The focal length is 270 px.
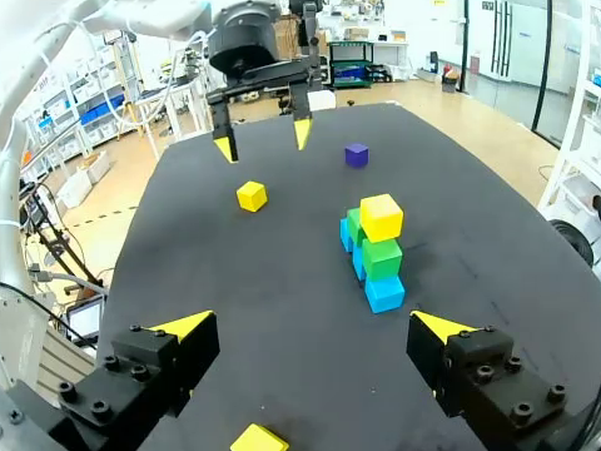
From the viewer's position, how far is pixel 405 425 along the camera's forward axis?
15.9cm

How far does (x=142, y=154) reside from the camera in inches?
103.17

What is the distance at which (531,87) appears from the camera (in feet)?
7.071

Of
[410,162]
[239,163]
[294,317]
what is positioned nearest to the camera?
[294,317]

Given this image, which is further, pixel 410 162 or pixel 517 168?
pixel 517 168

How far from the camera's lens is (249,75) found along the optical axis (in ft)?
0.944

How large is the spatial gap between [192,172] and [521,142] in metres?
3.178

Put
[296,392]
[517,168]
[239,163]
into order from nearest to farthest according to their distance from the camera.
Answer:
[296,392] < [239,163] < [517,168]

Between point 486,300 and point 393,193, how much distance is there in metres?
0.211

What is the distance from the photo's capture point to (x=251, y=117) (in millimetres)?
2993

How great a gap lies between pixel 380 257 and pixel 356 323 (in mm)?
72

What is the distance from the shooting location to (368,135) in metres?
0.537

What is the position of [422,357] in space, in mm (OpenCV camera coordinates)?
(44, 50, 82)

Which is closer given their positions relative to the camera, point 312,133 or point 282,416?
point 282,416

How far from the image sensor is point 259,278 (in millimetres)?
295

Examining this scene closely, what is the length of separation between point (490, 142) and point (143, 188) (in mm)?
3331

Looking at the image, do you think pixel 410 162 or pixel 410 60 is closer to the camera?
pixel 410 162

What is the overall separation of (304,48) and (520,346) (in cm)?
260.4

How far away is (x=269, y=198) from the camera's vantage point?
406 millimetres

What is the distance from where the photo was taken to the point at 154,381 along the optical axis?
5.8 centimetres

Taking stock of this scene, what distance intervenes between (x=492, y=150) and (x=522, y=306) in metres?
2.452

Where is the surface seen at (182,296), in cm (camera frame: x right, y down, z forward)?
(-14.2, 8.4, 28.6)

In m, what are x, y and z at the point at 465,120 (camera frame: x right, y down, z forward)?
(1.894, -1.230, 2.475)
